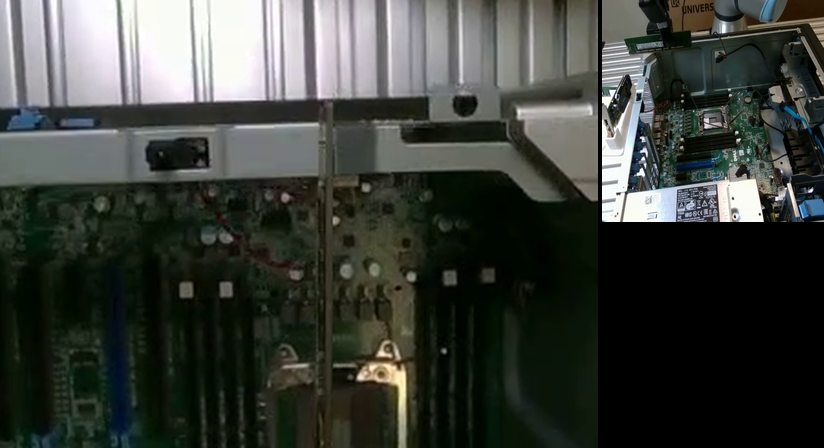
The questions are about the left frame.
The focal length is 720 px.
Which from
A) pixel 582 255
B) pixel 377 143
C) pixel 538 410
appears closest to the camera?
pixel 377 143

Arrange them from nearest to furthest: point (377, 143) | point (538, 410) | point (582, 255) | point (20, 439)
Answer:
1. point (377, 143)
2. point (582, 255)
3. point (538, 410)
4. point (20, 439)

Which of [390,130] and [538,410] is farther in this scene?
[538,410]

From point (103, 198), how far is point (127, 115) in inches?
1.78

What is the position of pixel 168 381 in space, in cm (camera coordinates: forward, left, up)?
(39.0, 7.1, -8.5)

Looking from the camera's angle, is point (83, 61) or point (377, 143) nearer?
point (377, 143)

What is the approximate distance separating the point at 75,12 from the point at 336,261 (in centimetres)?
19.4

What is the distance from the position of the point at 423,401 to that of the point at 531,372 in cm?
6.2

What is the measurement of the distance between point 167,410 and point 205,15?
0.216m

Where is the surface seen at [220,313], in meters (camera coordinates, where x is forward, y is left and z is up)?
(0.386, 0.042, -0.048)

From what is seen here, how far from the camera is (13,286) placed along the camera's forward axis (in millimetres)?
377

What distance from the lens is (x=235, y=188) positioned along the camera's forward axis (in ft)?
1.249

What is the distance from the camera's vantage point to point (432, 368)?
40.0 cm

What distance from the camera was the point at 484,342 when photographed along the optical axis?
1.312ft

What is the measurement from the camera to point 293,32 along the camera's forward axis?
392 millimetres

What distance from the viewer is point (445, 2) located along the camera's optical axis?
0.397 m

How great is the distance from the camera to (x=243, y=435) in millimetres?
395

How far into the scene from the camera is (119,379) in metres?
0.387

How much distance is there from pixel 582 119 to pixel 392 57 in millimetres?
174

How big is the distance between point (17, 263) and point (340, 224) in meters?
0.174

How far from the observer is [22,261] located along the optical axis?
0.376 metres

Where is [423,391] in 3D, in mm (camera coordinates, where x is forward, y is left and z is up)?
(400, -68, -93)
